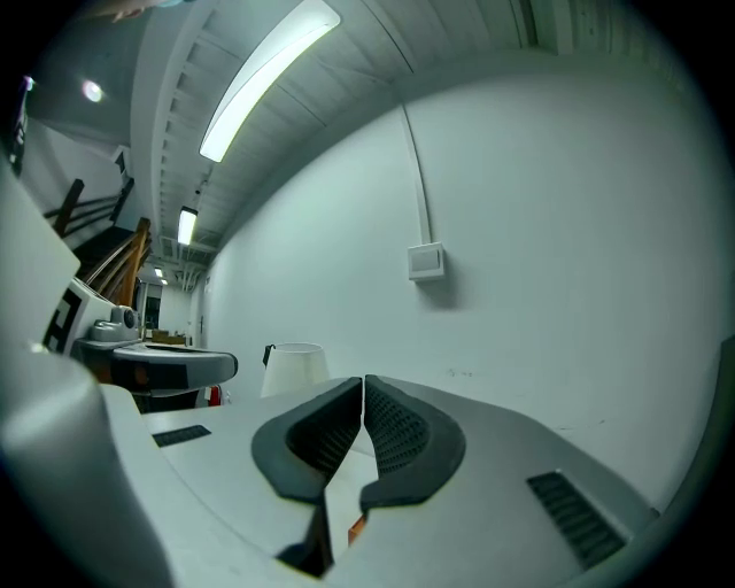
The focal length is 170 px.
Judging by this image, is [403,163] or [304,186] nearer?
[403,163]

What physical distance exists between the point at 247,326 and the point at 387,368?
44.00 inches

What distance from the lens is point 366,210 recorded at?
0.60 m

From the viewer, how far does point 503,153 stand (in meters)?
0.35

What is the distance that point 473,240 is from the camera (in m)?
0.39

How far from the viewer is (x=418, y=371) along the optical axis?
1.368ft

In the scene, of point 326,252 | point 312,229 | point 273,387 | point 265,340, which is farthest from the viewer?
point 265,340

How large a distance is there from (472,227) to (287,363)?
0.58 meters

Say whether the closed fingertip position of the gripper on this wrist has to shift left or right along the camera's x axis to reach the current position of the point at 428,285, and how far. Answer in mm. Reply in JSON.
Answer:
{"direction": "right", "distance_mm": 168}

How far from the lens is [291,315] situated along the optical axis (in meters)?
0.78

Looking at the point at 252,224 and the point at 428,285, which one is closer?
the point at 428,285

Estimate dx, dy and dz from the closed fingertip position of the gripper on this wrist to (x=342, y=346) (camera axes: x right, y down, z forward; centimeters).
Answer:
(-7.6, 12.7, 46.5)

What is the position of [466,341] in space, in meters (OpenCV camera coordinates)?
(0.232, 0.113, 0.366)

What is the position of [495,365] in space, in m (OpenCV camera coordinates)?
(0.284, 0.161, 0.319)

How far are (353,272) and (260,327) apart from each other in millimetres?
773

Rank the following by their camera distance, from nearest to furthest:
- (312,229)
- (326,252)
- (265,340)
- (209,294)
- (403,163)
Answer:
(403,163) < (326,252) < (312,229) < (265,340) < (209,294)

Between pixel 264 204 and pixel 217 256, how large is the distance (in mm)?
1946

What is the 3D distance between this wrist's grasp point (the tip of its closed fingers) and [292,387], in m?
0.36

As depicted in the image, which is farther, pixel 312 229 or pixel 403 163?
pixel 312 229

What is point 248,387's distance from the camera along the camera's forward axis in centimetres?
101.4

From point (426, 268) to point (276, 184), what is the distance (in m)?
1.54

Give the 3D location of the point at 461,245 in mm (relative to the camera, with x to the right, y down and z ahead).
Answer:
(239, -122, 405)

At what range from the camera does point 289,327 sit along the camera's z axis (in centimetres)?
77.3

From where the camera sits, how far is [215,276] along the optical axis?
2.23 metres

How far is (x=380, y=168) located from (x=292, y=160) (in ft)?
3.55

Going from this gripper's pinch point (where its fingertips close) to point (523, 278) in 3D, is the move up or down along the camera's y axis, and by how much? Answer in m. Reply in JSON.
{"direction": "up", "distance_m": 0.086}

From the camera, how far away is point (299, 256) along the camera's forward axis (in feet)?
2.67
